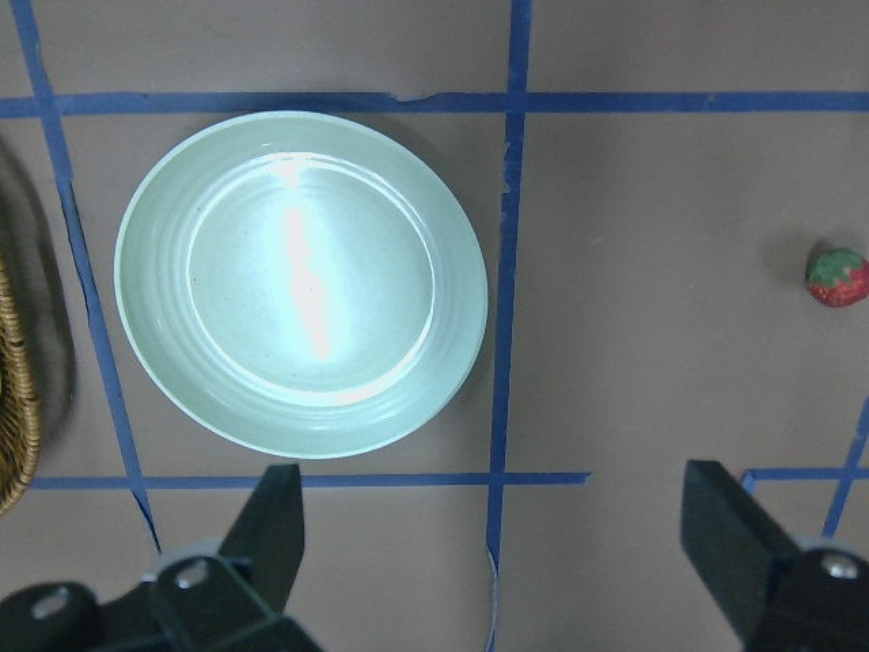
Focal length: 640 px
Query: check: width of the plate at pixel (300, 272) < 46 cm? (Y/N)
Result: Y
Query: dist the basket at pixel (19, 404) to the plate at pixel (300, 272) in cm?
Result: 17.1 cm
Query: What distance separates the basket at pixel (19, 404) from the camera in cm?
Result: 34.8 cm
